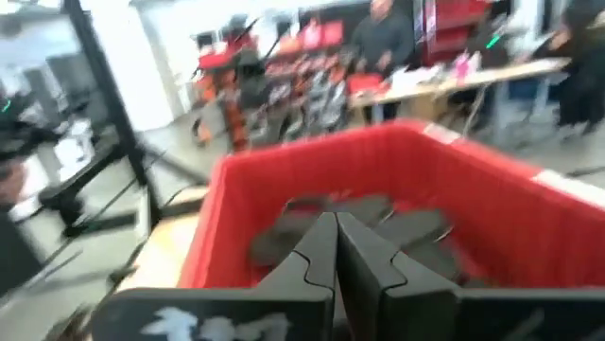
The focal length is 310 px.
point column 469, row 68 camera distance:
241cm
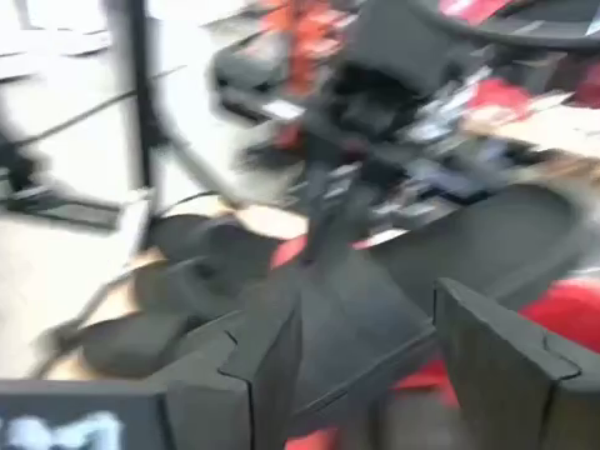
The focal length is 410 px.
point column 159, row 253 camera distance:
67cm
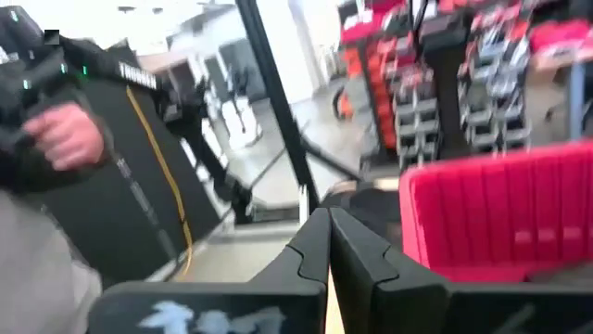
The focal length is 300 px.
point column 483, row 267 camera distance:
51cm
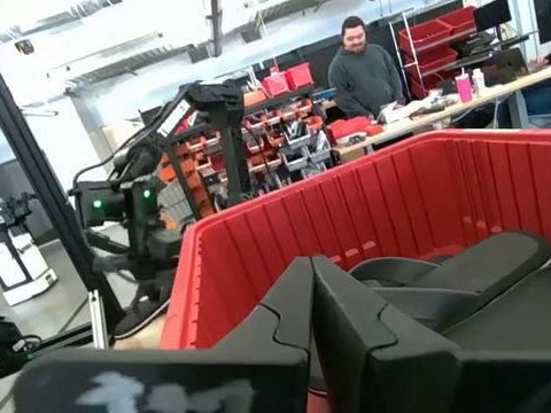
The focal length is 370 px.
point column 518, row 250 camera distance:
37cm
